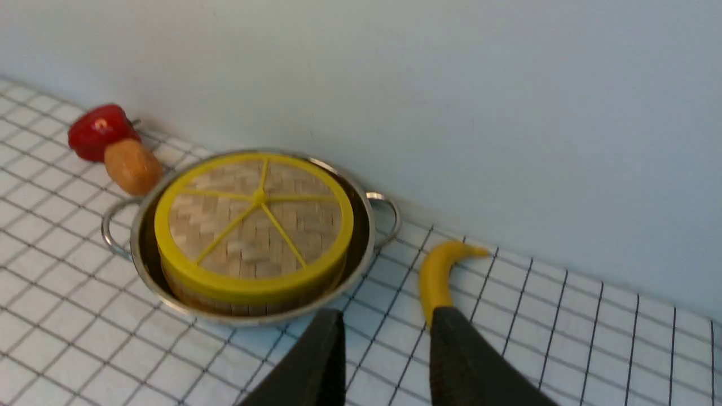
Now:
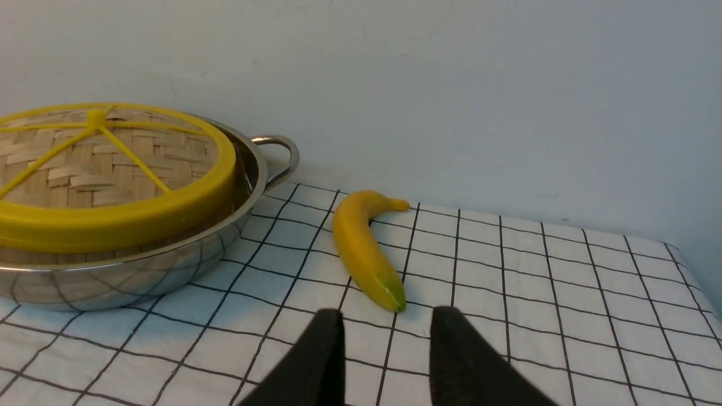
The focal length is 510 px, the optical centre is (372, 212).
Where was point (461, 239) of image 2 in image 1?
[525, 294]
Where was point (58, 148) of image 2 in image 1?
[233, 223]
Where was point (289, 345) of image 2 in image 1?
[375, 378]
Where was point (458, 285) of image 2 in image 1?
[510, 342]
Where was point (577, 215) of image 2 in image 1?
[636, 283]
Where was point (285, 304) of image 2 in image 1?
[375, 339]
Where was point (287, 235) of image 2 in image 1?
[384, 273]
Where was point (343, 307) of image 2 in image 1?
[417, 348]
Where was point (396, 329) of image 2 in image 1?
hidden
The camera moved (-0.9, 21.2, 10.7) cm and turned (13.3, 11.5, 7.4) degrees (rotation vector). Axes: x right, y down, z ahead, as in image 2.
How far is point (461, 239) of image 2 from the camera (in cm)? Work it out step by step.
In image 1: (525, 294)
Lens distortion: small
Without the rotation = (525, 294) rotated by (-13.3, -11.5, -7.4) degrees = (441, 401)
Shift in y = 401 − 239 = 162 px
Pixels from centre = 401 − 212 = 189 px
Depth = (focal length × move down − pixels from centre × move ahead) / shift = (510 × 21.2 − 189 × 10.7) / 162 = (10812 − 2022.3) / 162 = 8789.7 / 162 = 54.3 cm
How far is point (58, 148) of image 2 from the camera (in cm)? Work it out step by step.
In image 1: (233, 223)
Lens distortion: small
Without the rotation = (233, 223) rotated by (-13.3, -11.5, -7.4) degrees = (118, 378)
Shift in y = 378 − 148 = 230 px
Pixels from centre = 378 − 212 = 166 px
Depth = (focal length × move down − pixels from centre × move ahead) / shift = (510 × 21.2 − 166 × 10.7) / 230 = (10812 − 1776.2) / 230 = 9035.8 / 230 = 39.3 cm
